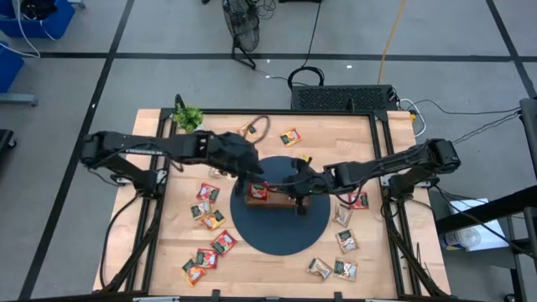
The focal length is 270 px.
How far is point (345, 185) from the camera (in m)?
0.694
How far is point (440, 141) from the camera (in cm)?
69.1
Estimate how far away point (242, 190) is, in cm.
70.8
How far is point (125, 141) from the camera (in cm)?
65.0
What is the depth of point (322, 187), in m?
0.700
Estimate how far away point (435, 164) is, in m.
0.647
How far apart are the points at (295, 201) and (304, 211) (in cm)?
4.3
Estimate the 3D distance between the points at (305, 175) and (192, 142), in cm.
30.2
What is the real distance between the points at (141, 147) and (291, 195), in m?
0.409
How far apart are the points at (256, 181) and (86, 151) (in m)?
0.448
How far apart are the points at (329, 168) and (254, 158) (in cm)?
20.6
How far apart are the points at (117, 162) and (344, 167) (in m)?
0.633
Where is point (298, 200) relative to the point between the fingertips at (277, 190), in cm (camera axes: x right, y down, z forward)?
6.1, 2.2, -7.2
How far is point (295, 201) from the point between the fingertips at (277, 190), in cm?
9.8
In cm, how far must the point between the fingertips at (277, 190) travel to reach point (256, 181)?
11.6
